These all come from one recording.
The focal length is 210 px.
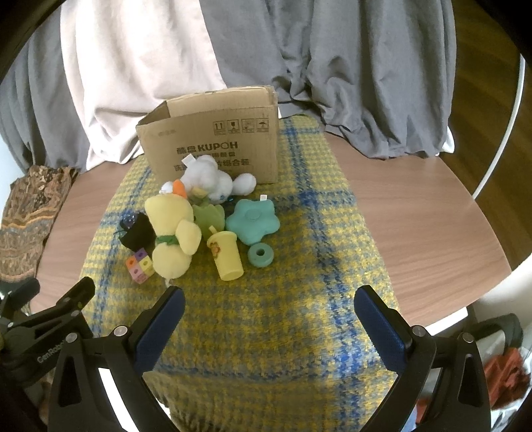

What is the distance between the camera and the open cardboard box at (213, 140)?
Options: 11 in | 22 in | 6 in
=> 11 in
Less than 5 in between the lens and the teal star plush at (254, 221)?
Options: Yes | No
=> No
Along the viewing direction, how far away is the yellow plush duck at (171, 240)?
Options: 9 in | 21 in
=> 9 in
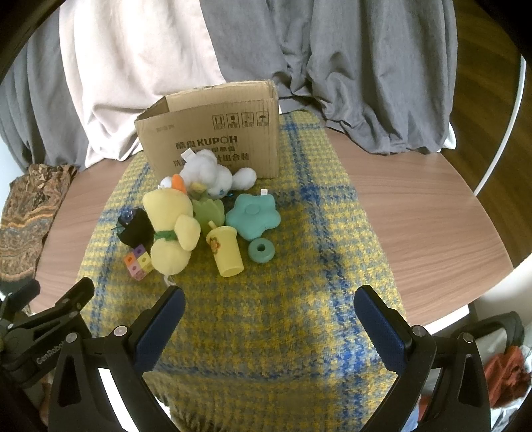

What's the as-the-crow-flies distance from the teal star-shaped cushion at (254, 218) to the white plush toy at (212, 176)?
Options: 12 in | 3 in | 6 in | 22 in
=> 3 in
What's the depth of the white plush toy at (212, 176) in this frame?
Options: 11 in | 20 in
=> 11 in
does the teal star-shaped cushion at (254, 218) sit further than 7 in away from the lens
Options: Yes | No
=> Yes
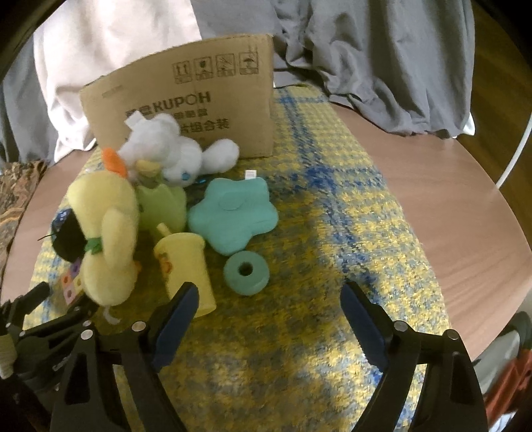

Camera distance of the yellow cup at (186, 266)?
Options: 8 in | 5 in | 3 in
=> 5 in
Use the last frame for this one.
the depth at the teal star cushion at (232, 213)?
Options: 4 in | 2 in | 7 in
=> 7 in
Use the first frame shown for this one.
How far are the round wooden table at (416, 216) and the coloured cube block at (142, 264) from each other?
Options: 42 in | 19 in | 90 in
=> 19 in
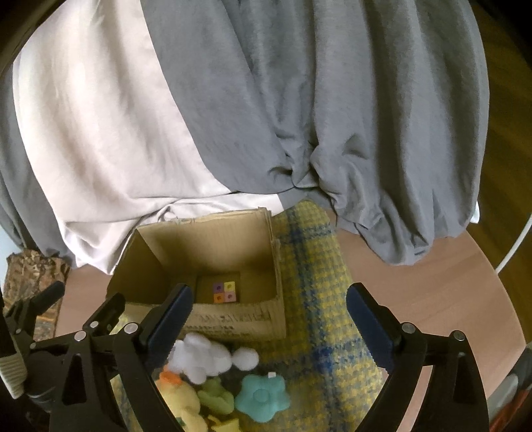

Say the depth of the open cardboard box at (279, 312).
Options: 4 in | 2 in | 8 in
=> 8 in
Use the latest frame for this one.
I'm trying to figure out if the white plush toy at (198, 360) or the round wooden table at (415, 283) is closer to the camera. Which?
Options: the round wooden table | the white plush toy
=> the white plush toy
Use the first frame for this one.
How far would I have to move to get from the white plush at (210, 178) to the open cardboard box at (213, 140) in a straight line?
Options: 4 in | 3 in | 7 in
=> 3 in
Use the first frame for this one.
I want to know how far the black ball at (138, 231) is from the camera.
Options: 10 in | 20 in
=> 10 in
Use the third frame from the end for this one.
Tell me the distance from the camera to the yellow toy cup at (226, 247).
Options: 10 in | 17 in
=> 10 in
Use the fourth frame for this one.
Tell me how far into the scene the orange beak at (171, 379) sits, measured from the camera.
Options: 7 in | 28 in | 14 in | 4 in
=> 7 in
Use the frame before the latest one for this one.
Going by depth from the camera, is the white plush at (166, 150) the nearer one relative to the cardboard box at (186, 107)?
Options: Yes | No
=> Yes
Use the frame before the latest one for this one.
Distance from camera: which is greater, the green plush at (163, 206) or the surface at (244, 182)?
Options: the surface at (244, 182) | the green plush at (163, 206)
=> the surface at (244, 182)
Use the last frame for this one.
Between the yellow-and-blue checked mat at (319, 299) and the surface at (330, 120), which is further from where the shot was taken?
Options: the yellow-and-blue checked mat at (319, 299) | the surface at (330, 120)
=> the yellow-and-blue checked mat at (319, 299)
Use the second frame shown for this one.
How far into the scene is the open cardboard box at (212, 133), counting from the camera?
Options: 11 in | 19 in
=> 11 in
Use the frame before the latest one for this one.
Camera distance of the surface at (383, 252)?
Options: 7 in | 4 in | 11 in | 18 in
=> 7 in
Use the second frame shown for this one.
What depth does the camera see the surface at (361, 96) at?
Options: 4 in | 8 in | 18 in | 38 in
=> 18 in
